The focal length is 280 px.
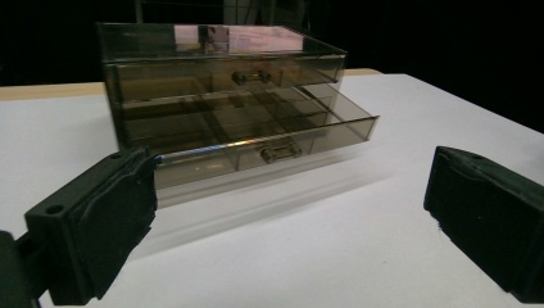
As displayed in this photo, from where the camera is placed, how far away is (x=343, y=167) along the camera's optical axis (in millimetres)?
304

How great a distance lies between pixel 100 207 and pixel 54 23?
5.598 feet

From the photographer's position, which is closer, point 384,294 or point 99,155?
point 384,294

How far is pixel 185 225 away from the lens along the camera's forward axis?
8.51 inches

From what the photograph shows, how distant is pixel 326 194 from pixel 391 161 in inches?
4.44

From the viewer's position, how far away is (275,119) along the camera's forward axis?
307mm

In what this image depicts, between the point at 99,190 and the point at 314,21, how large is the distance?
2443 millimetres

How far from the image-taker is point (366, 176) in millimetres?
296

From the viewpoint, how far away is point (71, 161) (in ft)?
0.861

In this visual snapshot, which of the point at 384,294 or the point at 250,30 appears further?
the point at 250,30

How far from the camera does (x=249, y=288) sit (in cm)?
18.1

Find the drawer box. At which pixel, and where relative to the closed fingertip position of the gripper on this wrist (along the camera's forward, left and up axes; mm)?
(218, 71), offset (125, 55, 73)

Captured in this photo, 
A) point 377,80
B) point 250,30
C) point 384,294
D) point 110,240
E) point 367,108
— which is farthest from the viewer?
point 377,80

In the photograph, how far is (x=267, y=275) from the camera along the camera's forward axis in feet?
0.622

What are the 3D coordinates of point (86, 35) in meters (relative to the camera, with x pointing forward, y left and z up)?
(1.392, 0.936, 0.600)

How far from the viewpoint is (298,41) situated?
341 mm

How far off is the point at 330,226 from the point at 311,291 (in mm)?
62

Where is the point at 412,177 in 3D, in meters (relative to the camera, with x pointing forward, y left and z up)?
(0.304, -0.154, -0.026)
